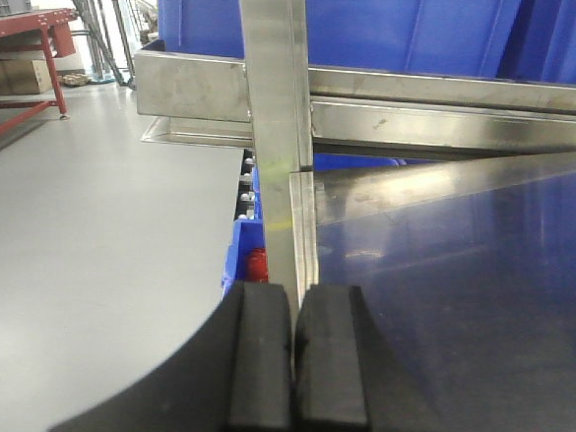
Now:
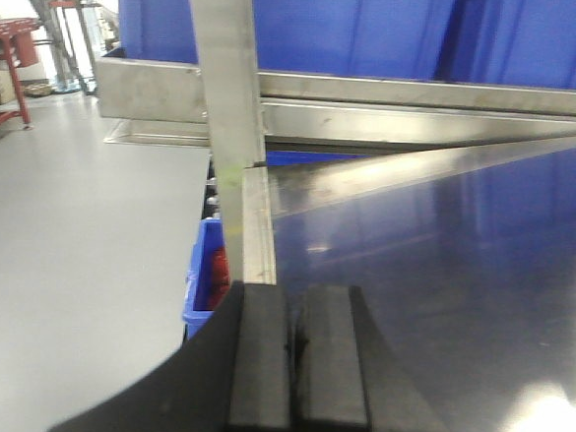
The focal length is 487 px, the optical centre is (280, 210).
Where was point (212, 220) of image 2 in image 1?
[246, 220]
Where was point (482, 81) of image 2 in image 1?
[558, 80]
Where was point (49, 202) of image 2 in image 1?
[83, 192]
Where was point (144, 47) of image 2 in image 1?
[184, 40]
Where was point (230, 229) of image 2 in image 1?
[273, 235]
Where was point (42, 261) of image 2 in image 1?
[75, 252]
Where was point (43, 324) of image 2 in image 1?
[74, 316]
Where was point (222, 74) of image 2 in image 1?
[270, 70]
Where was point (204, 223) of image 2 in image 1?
[238, 223]
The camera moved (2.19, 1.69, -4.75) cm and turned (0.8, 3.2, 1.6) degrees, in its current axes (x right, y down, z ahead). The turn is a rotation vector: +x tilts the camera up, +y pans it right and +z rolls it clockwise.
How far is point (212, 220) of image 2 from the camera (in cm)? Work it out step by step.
Same point in image 1: (246, 220)
Lens distortion: small
With the camera's turn undone = (246, 220) rotated by (-0.8, -3.2, -1.6) degrees = (219, 228)
Parallax in y = 228 - 220 = 8 px, too small to triangulate
Estimated depth ~ 103.9 cm
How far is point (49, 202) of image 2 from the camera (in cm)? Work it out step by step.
Same point in image 1: (83, 192)
Lens distortion: small
With the camera's turn undone = (83, 192) rotated by (-0.8, -3.2, -1.6) degrees = (50, 204)
Parallax in y = 204 - 202 = 2 px, too small to triangulate
Estimated depth ~ 239.0 cm
